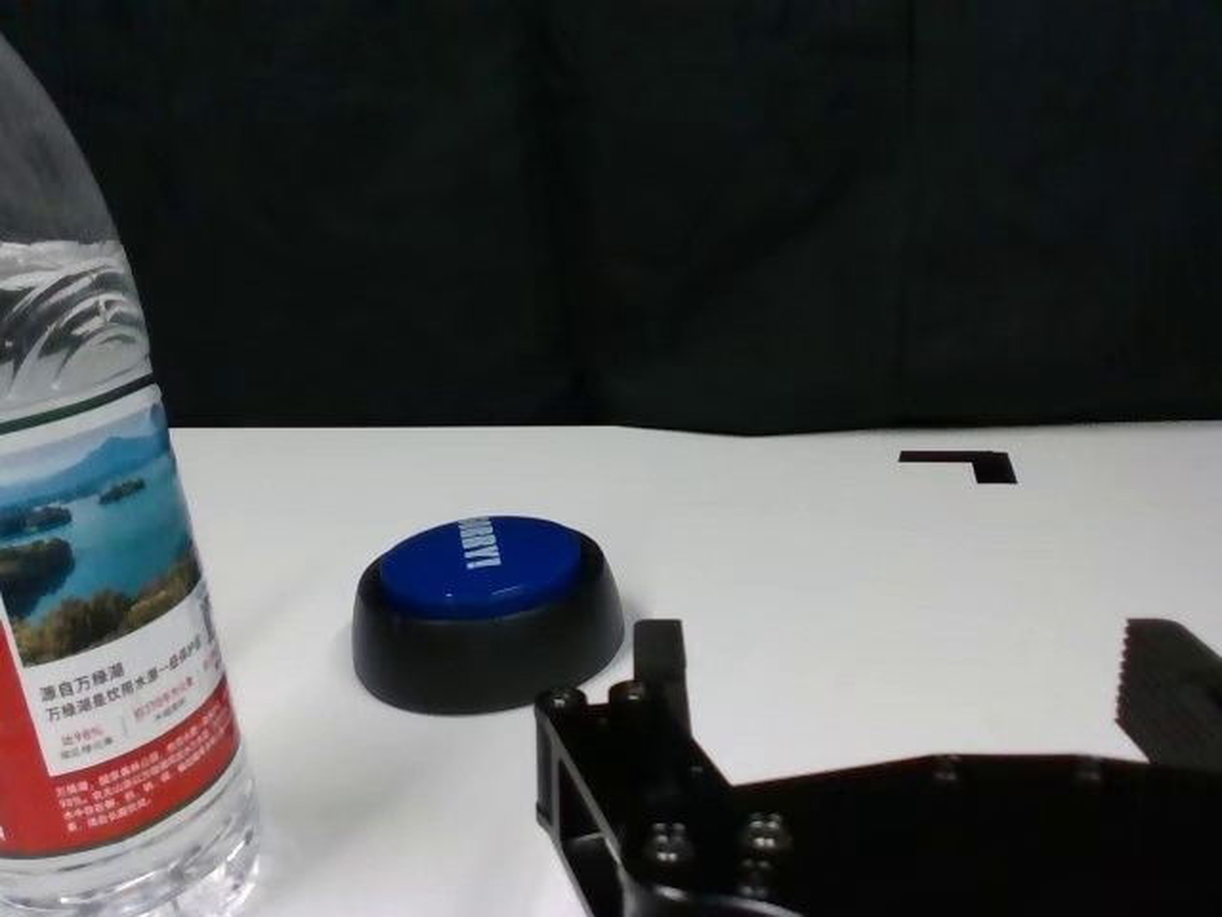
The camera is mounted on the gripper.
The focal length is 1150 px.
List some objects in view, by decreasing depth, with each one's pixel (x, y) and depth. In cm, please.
- blue push button: [499, 566], 35.4 cm
- clear plastic water bottle: [126, 788], 23.6 cm

